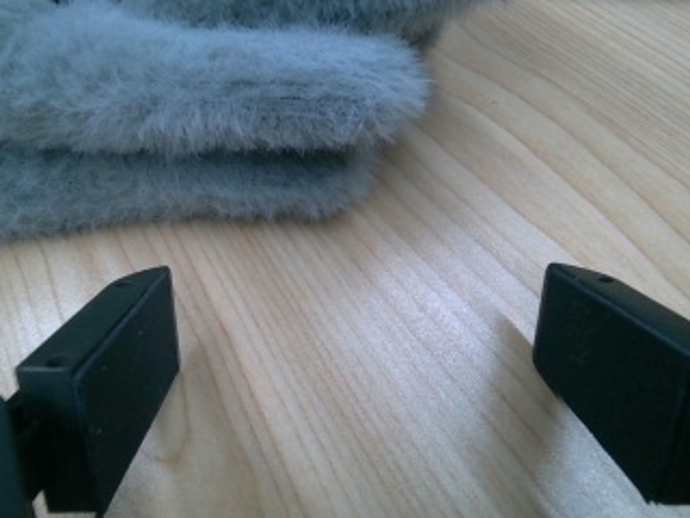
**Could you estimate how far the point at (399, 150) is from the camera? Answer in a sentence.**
Measured from the camera, the point at (399, 150) is 0.13 metres away.

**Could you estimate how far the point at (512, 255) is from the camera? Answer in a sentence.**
Measured from the camera, the point at (512, 255) is 0.12 metres away.

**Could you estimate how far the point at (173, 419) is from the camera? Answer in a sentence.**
Measured from the camera, the point at (173, 419) is 0.09 metres away.

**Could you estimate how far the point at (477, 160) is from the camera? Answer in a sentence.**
Measured from the camera, the point at (477, 160) is 0.13 metres away.

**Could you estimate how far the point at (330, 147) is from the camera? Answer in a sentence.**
Measured from the camera, the point at (330, 147) is 0.11 metres away.

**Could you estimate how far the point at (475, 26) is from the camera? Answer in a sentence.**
Measured from the camera, the point at (475, 26) is 0.16 metres away.

